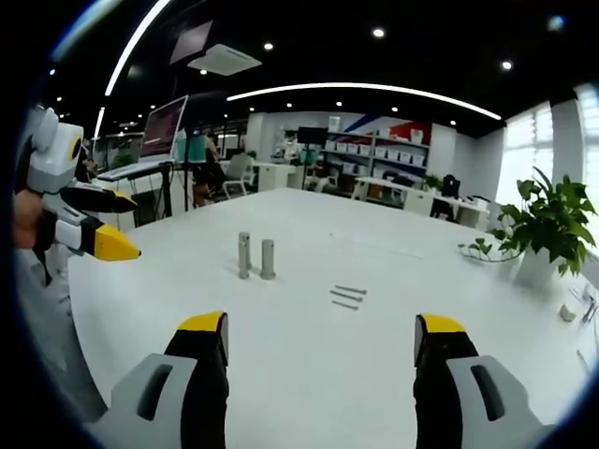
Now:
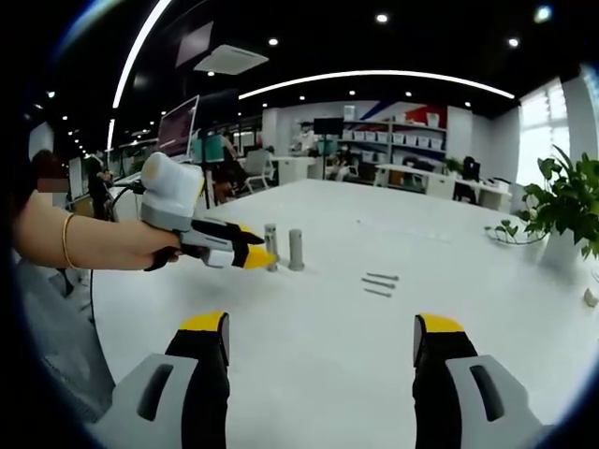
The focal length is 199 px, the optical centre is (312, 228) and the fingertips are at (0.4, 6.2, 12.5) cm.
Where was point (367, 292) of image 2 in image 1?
[335, 304]
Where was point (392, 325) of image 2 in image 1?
[358, 336]
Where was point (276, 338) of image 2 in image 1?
[245, 342]
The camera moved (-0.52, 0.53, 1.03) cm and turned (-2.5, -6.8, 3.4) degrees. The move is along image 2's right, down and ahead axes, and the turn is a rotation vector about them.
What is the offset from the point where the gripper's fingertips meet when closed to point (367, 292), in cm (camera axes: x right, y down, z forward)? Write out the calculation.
In image 1: (335, 304)
Lens distortion: small
Without the rotation = (335, 304) rotated by (2.5, 6.8, -3.4) degrees = (363, 294)
Disparity in x = 363 - 367 = -4 px, too small to triangulate
Estimated depth: about 26.0 cm
Right of the camera: about 7.7 cm
Down from the camera: about 8.9 cm
Offset = (right, down, depth) - fingertips = (7.7, 8.9, 26.0) - (0.4, 6.2, 12.5) = (7.3, 2.7, 13.5) cm
Is that point where the fingertips would close? no
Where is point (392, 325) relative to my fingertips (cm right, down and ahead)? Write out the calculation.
In image 1: (358, 336)
Lens distortion: too large to triangulate
Estimated depth: about 20.1 cm
Right of the camera: about 9.5 cm
Down from the camera: about 11.4 cm
Offset = (right, down, depth) - fingertips = (9.5, 11.4, 20.1) - (0.4, 6.2, 12.5) = (9.1, 5.2, 7.6) cm
Is that point where the fingertips would close? no
